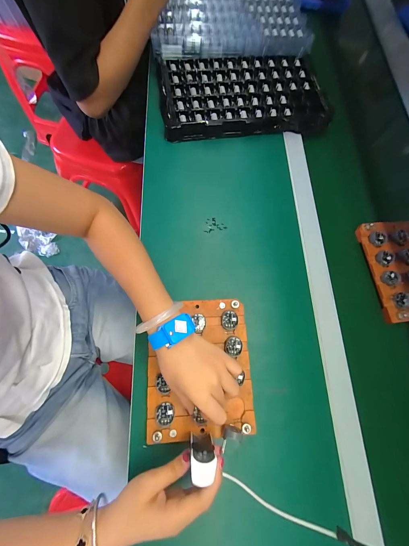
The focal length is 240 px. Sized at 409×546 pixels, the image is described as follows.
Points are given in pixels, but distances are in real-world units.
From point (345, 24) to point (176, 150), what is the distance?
2.860 feet

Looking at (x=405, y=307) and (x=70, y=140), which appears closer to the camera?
(x=405, y=307)

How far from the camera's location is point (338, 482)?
343 mm

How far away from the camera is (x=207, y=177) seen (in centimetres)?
49.3

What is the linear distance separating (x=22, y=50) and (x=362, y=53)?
64.28 inches

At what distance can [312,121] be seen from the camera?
1.579ft

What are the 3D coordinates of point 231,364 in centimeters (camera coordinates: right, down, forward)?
(3.4, 11.5, 30.1)

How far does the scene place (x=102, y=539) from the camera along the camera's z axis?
25.0 cm

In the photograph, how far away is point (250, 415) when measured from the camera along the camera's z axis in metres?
0.341

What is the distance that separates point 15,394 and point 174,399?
8.86 inches

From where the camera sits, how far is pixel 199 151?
0.488m

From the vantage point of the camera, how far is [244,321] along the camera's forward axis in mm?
378

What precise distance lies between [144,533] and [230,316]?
0.833 feet

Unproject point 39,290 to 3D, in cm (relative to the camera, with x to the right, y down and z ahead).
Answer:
(-26.7, 2.8, 38.9)

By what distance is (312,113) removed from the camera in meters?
0.480

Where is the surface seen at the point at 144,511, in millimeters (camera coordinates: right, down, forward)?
(-62, 246, 253)

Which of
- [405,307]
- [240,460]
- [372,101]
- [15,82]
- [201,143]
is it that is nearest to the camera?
[240,460]

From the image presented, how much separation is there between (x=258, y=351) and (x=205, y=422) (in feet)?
0.414

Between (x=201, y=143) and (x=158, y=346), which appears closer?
(x=158, y=346)

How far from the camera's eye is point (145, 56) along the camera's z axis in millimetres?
491

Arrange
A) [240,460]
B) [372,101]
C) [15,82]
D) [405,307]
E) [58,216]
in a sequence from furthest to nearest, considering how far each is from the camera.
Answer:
[372,101]
[15,82]
[405,307]
[240,460]
[58,216]

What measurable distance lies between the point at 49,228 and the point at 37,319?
0.559 feet
